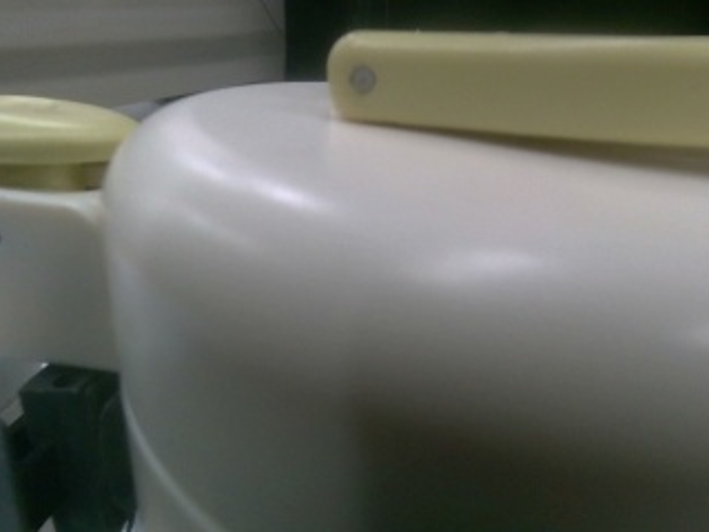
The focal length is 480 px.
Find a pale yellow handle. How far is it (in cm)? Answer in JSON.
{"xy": [446, 94], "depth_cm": 6.2}
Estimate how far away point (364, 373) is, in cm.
4.6
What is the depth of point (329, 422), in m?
0.05
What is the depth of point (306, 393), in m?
0.05
